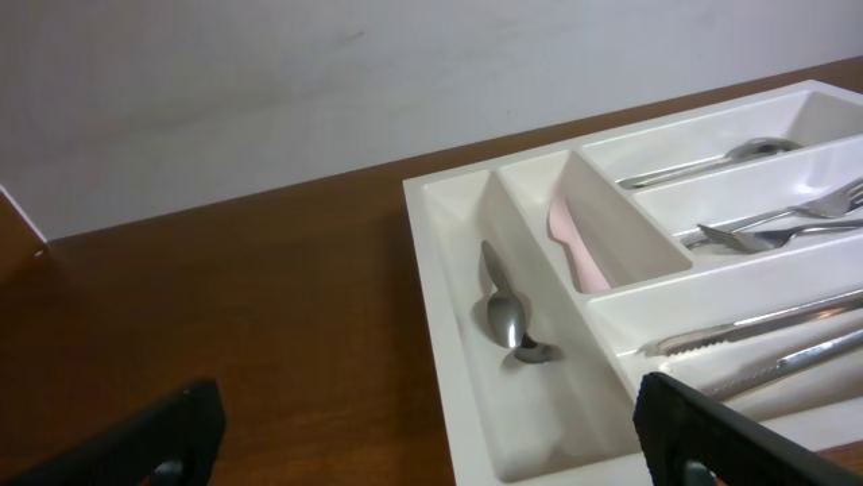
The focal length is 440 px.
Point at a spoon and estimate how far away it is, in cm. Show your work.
Location: (507, 317)
Edge pixels: (486, 318), (518, 299)
Size in pixels = √((518 - 486)² + (318 - 299)²) = 37 px
Real size ≈ 2.8 cm
Depth = focal length · real size / size in pixels = 440 · 2.8 / 37 = 33.3 cm
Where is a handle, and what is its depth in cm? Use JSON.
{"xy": [490, 255], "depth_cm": 39.4}
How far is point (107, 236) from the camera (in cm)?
61.1
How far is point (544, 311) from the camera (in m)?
0.318
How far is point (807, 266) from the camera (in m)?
0.270
